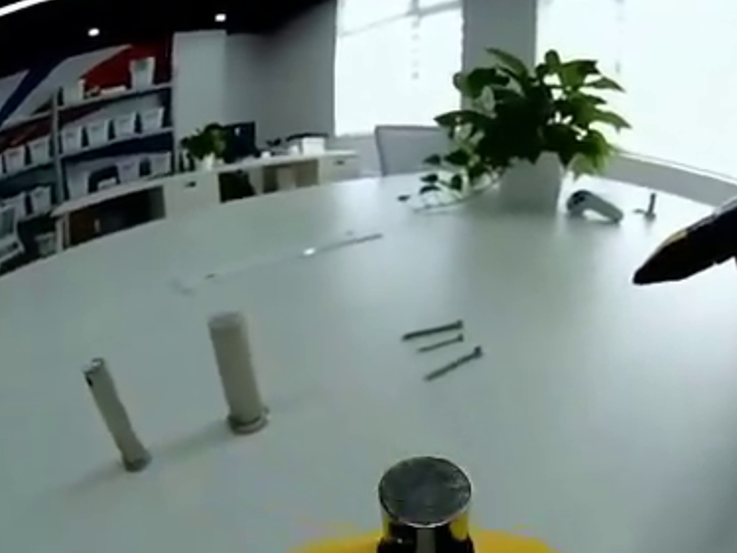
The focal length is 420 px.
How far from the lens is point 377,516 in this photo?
6.23 inches

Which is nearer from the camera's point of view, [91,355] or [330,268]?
[91,355]

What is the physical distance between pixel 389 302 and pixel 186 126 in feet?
16.754

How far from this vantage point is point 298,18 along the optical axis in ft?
14.304

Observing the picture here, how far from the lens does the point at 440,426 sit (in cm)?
21.4

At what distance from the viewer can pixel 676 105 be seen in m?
1.711

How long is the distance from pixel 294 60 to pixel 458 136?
4553 mm

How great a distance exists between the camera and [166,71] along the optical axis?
14.268 ft

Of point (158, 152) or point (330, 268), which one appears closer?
point (330, 268)

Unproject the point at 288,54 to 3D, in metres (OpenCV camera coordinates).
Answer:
(-1.038, -2.795, 4.638)

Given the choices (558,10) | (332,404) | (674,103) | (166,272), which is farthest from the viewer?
(558,10)

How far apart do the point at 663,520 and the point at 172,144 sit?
5335 millimetres

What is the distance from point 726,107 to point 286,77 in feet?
15.077

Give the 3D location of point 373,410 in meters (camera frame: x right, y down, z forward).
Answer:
(0.002, 0.076, 0.231)

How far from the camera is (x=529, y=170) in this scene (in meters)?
0.804

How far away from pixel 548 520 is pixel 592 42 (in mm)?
2723

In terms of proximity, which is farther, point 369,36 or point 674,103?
point 369,36

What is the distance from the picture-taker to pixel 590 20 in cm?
195.9

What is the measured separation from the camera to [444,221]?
2.259 feet

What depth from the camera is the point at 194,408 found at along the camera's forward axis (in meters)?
0.239

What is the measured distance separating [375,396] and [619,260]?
0.431 meters

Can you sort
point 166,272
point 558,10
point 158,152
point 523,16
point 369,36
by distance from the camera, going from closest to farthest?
point 166,272, point 558,10, point 523,16, point 369,36, point 158,152

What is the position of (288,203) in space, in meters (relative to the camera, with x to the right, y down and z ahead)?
(-0.180, -0.167, 0.926)
